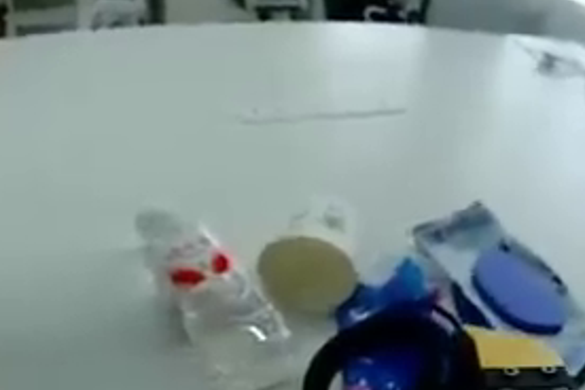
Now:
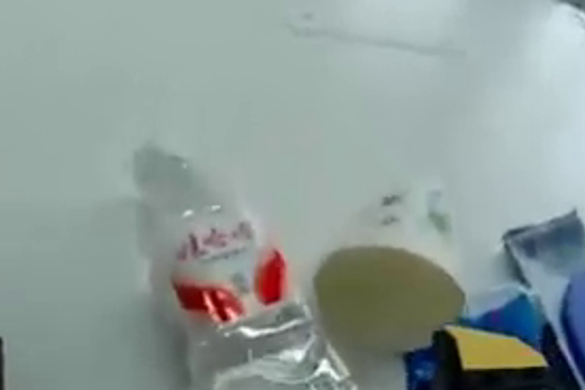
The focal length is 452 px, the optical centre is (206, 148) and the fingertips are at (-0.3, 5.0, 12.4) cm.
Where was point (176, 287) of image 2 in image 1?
[169, 276]
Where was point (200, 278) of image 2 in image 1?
[181, 266]
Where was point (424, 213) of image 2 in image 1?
[321, 217]
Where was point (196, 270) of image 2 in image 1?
[178, 263]
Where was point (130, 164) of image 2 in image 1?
[133, 223]
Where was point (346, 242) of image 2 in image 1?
[269, 241]
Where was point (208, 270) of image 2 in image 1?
[185, 262]
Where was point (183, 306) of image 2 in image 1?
[174, 286]
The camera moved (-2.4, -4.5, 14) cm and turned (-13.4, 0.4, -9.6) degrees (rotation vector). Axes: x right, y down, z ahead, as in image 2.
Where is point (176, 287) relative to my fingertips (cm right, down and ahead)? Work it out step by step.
Same point in image 1: (169, 276)
Lens distortion: small
Corrected for the turn = (169, 276) rotated by (13.4, -0.4, 9.6) degrees = (156, 160)
Shift in y = 160 − 287 = -127 px
Pixels from centre = 160 − 148 = 12 px
Depth = (focal length × move down − pixels from centre × move ahead) / shift = (452 × (-4.5) − 12 × 14) / (-127) = (-2034 − 168) / (-127) = -2202 / (-127) = 17.3 cm
Right of the camera ≈ -1.2 cm
Down from the camera ≈ 5.5 cm
From the fingertips = (right, down, depth) − fingertips = (-1.2, 5.5, 17.3) − (-0.3, 5.0, 12.4) = (-0.9, 0.5, 4.9) cm
Would closing now pinch that exact spot? no
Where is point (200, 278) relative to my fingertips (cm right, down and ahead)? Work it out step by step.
Same point in image 1: (181, 266)
Lens distortion: small
Corrected for the turn = (181, 266) rotated by (13.4, -0.4, 9.6) degrees = (169, 152)
Shift in y = 152 − 278 = -126 px
Pixels from centre = 152 − 148 = 4 px
Depth = (focal length × move down − pixels from centre × move ahead) / shift = (452 × (-4.5) − 4 × 14) / (-126) = (-2034 − 56) / (-126) = -2090 / (-126) = 16.6 cm
Right of the camera = (x − centre x) × depth / focal length = (200 − 206) × 16.6 / 452 = -0.2 cm
Down from the camera = (y − centre y) × depth / focal length = (278 − 148) × 16.6 / 452 = 4.8 cm
From the fingertips = (right, down, depth) − fingertips = (-0.2, 4.8, 16.6) − (-0.3, 5.0, 12.4) = (0.1, -0.2, 4.2) cm
Would closing now pinch that exact spot? no
